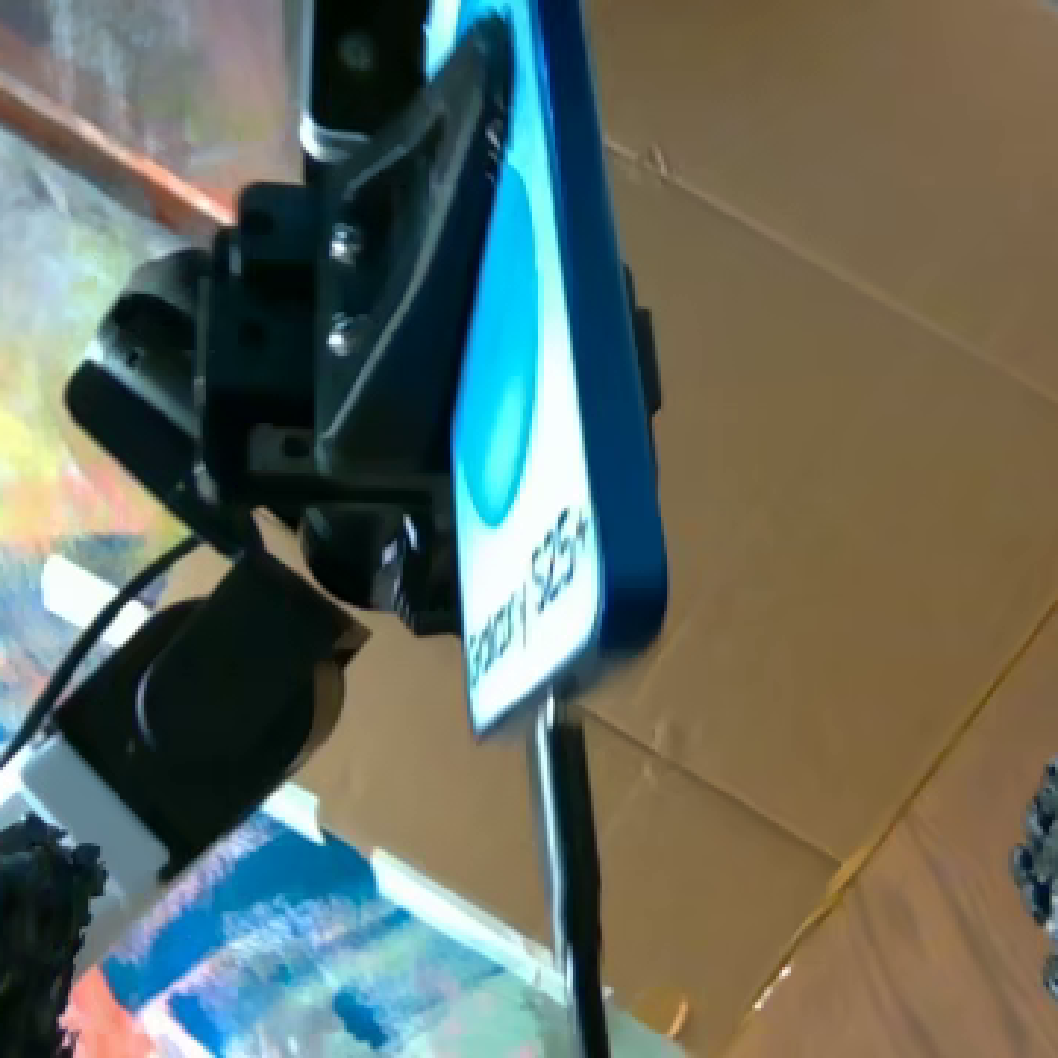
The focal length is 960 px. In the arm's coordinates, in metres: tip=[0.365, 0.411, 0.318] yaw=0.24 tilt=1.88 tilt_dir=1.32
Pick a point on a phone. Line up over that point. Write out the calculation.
Phone: pixel (562, 571)
Where the gripper would land: right of the picture
Error right in the picture: about 0.029 m, after correcting for the viewing angle (in raw pixels, the point is left of the landing spot)
Error up in the picture: about 0.005 m
Picture right, in the arm's axes = (cos(yaw), sin(yaw)) = (cos(0.24), sin(0.24)) = (0.971, 0.238)
Picture up, in the arm's axes = (-sin(yaw), cos(yaw)) = (-0.238, 0.971)
Move = error right * picture right + error up * picture up = 0.029 * (0.971, 0.238) + 0.005 * (-0.238, 0.971) = (0.027, 0.012) m
Target = tip + move = (0.365, 0.411) + (0.027, 0.012) = (0.392, 0.423) m
Length of the move = sqrt(0.027^2 + 0.012^2) = 0.030 m
Lined up before the move (within 0.02 m)? 0.030 >= 0.02, so no
